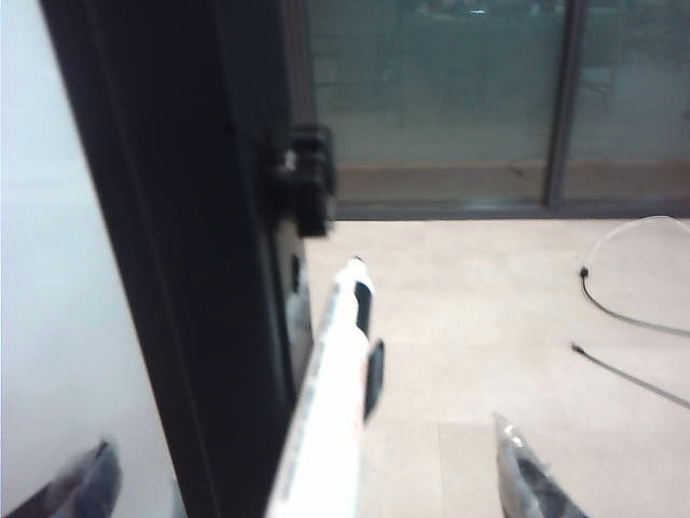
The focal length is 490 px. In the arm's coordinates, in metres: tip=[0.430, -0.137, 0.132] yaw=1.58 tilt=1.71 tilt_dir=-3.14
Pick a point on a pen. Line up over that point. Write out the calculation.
Pen: pixel (329, 399)
Going straight down, the gripper lands at: (305, 448)
Gap right in the picture ≈ 0.004 m
Gap up in the picture ≈ 0.011 m
Picture right, in the arm's axes = (cos(yaw), sin(yaw)) = (cos(1.58), sin(1.58)) = (-0.009, 1.000)
Picture up, in the arm's axes = (-sin(yaw), cos(yaw)) = (-1.000, -0.009)
Move = gap right × picture right + gap up × picture up = 0.004 × (-0.009, 1.000) + 0.011 × (-1.000, -0.009) = (-0.011, 0.004) m
New position = tip + move = (0.430, -0.137) + (-0.011, 0.004) = (0.419, -0.133) m
Distance to move = √((-0.011)² + 0.004²) = 0.012 m
Lined up before moving (within 0.02 m)? 0.012 < 0.02, so yes
